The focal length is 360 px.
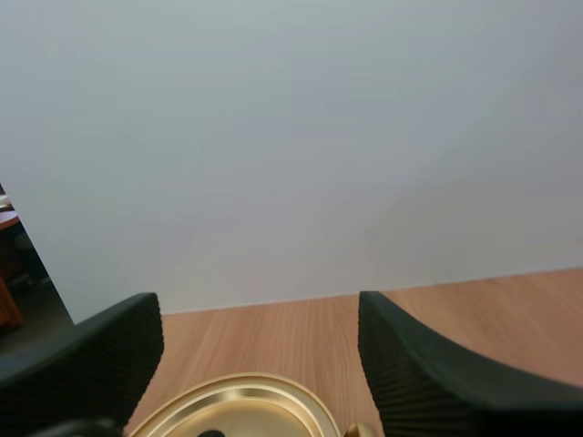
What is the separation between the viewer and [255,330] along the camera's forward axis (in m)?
0.481

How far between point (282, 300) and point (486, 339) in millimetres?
275

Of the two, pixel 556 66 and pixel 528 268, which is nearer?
pixel 556 66

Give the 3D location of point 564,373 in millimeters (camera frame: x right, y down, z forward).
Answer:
(251, 147, 331)

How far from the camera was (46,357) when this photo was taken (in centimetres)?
7.1

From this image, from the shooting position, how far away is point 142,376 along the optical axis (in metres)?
0.104

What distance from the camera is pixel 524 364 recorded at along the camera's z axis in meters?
0.349

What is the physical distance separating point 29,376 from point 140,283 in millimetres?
544

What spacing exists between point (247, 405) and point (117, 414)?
22.2cm

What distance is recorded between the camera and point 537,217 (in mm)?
478

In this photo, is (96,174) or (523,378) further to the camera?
(96,174)

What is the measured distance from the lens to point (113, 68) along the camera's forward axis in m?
0.432

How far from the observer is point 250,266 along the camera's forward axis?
0.537m

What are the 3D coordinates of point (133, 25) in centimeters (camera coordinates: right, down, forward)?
(-19.3, -22.5, 41.1)

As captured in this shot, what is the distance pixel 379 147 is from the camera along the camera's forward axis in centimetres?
45.6

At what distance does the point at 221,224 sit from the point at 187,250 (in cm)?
7.3

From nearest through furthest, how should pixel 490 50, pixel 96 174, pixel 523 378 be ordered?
pixel 523 378 < pixel 490 50 < pixel 96 174

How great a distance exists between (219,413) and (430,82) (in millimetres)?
417

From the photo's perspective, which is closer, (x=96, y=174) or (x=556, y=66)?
(x=556, y=66)

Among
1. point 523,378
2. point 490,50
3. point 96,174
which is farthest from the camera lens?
point 96,174

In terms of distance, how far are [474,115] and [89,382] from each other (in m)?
0.472

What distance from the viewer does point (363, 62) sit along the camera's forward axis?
41.8 centimetres

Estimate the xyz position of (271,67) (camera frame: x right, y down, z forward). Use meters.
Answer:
(-0.031, -0.180, 0.424)
